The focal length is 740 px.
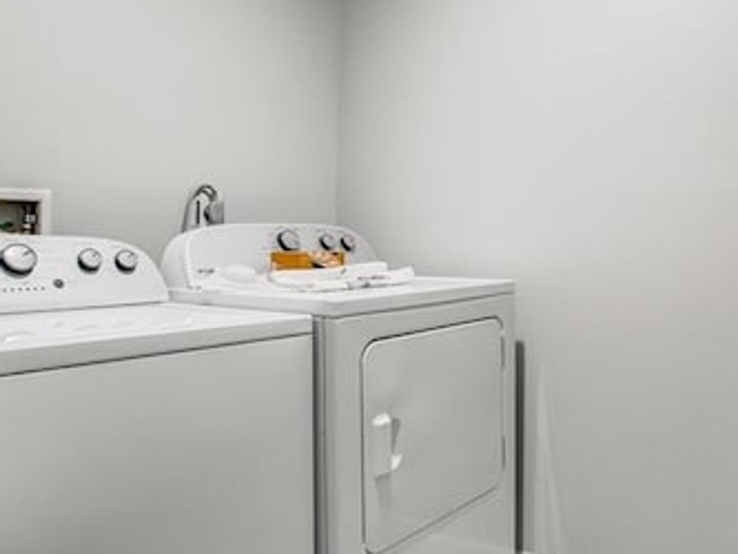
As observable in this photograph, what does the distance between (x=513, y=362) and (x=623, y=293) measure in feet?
1.31

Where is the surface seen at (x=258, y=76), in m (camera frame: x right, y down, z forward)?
(-0.34, -0.65, 2.48)

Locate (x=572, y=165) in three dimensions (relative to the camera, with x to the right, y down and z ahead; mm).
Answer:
(603, -331, 2110)

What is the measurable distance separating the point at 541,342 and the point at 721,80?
2.99 ft

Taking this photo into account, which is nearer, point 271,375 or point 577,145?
point 271,375

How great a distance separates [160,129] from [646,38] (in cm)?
140

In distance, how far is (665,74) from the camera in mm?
1914

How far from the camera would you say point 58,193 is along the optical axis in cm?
204

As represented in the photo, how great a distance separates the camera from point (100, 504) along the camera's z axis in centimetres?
127

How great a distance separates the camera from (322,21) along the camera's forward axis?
2686 millimetres

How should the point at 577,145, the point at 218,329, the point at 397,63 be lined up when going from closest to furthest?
the point at 218,329
the point at 577,145
the point at 397,63

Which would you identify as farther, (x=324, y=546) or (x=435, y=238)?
(x=435, y=238)

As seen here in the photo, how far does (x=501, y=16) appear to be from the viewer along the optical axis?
2.26 meters

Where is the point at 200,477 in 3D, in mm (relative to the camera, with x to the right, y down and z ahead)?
(-291, 360, 1407)

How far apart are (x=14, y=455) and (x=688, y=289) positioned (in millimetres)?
1551

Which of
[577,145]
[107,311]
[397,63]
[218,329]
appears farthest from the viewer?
[397,63]

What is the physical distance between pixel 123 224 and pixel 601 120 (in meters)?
1.36

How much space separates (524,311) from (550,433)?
1.25ft

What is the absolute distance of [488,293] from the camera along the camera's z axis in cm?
209

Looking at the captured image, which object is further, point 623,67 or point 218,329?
point 623,67

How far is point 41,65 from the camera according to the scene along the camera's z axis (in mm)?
1999

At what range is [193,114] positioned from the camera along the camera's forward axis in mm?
2316

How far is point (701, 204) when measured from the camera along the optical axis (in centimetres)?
186
